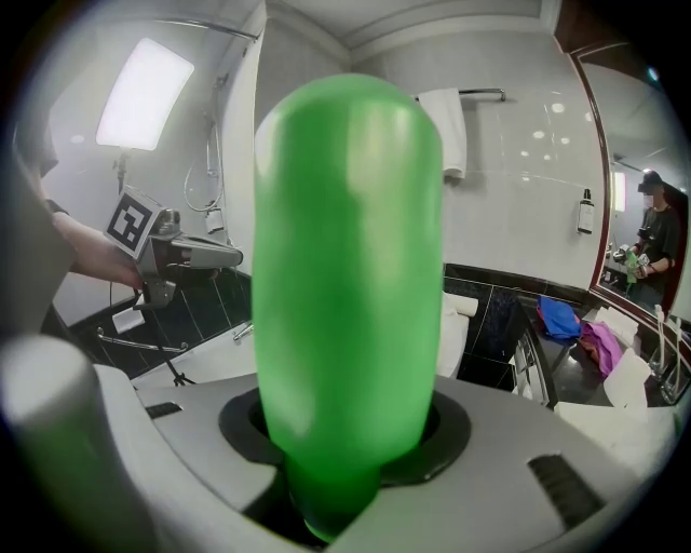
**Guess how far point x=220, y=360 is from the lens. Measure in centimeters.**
84.1 cm

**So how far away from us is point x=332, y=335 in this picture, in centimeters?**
4.6 cm

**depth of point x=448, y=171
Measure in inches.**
18.5 in

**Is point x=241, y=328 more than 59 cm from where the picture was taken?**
yes

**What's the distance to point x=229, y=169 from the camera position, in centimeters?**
54.1 cm

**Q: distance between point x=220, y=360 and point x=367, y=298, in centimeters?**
126.5 cm

